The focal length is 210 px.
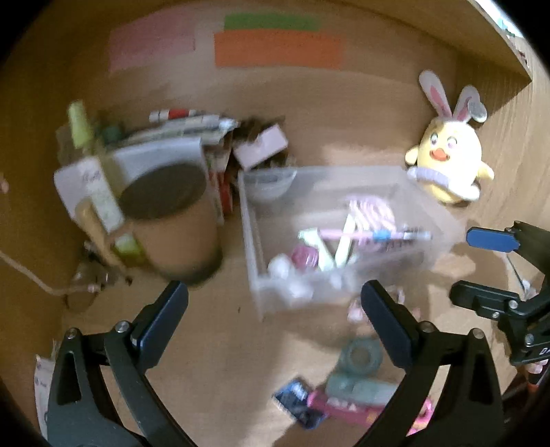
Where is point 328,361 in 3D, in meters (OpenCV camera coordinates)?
(0.050, 0.131, 0.163)

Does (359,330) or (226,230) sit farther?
(226,230)

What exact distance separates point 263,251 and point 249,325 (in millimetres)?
100

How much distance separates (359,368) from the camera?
5.61 inches

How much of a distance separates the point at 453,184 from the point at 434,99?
0.19 meters

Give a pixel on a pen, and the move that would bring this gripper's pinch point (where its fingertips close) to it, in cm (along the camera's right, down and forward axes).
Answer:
[378, 236], offset (12.2, -1.9, 9.5)

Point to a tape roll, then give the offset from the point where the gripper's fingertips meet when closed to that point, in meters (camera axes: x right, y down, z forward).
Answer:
[361, 354], offset (0.085, 0.094, 0.034)

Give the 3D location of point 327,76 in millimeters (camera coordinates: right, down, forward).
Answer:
(88, -245, 284)

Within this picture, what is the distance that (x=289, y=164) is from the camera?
317mm

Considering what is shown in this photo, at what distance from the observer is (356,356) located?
6.45 inches

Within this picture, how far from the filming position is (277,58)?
0.837 ft

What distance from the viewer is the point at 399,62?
263 mm

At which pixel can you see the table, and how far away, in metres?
(223, 344), 0.177 metres

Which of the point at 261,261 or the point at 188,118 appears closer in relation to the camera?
the point at 261,261

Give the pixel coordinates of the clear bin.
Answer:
(254,237)

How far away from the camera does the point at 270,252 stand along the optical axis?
26.5 cm

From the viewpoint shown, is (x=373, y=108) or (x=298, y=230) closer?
(x=298, y=230)

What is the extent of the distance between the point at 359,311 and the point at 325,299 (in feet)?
0.13

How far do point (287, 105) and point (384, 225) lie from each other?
0.792 ft

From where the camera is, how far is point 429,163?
324 mm

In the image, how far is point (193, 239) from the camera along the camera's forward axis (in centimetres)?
18.5
